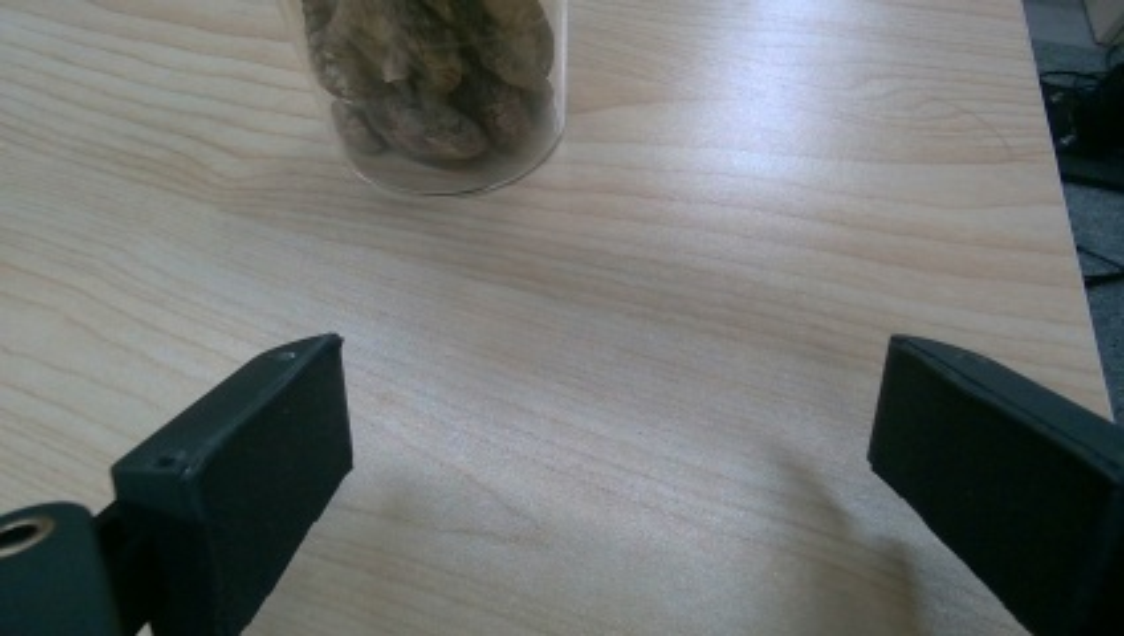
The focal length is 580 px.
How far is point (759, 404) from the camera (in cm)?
11.6
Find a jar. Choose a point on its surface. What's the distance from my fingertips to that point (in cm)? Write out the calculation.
Where the fingertips would meet: at (606, 351), depth ≈ 11.2 cm
Jar: at (438, 72), depth ≈ 12.1 cm
Forward = object depth - fingertip depth = 12.1 - 11.2 = 0.9 cm
Right of the fingertips ≈ -3.4 cm
Down from the fingertips ≈ -5.8 cm
Total distance = sqrt(forward^2 + right^2 + down^2) = sqrt(0.9^2 + (-3.4)^2 + (-5.8)^2) = 6.8 cm
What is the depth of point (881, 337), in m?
0.12
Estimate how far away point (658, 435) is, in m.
0.11
